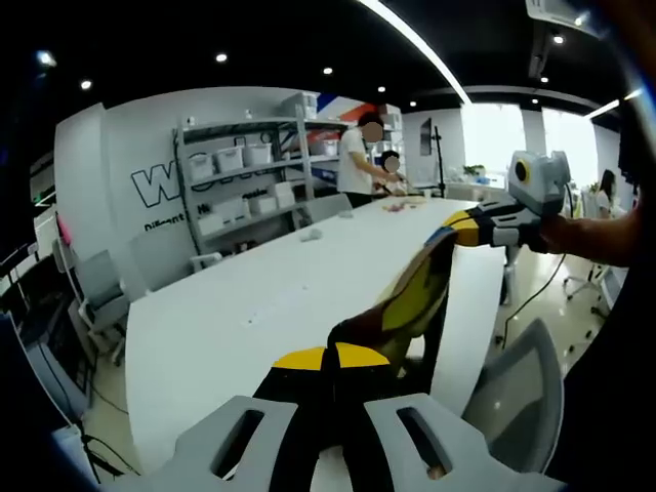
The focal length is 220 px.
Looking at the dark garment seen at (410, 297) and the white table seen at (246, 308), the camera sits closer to the dark garment.
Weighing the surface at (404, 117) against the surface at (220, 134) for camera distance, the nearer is the surface at (220, 134).
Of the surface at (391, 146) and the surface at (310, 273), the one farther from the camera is the surface at (391, 146).
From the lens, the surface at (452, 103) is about 13.6 feet away.
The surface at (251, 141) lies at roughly 9.0 feet from the camera.
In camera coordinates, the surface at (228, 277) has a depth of 3.0 feet.
